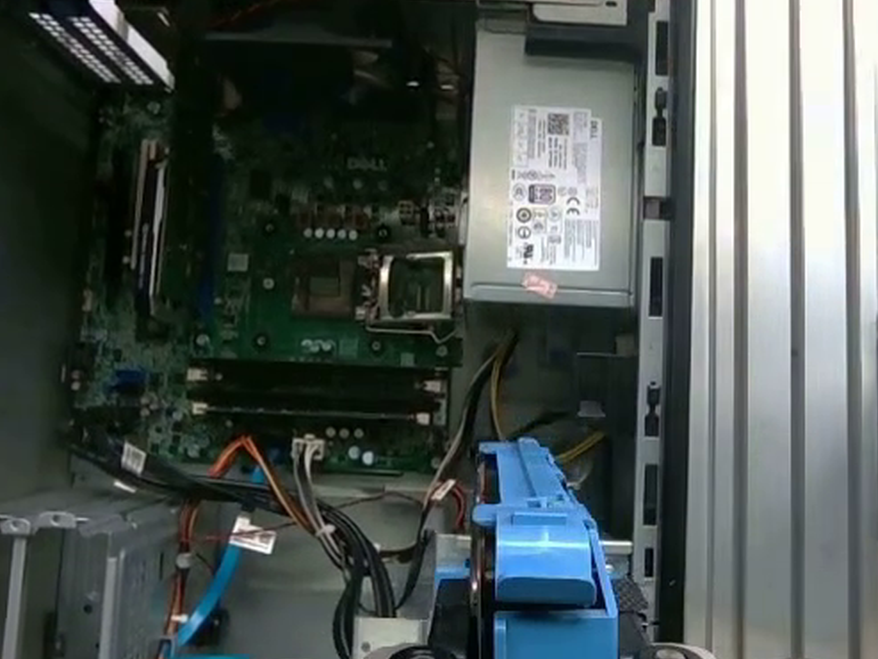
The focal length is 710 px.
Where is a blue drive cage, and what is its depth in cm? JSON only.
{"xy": [556, 613], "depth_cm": 12.2}
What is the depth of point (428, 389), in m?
0.44
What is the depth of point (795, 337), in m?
0.49
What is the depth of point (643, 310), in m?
0.32
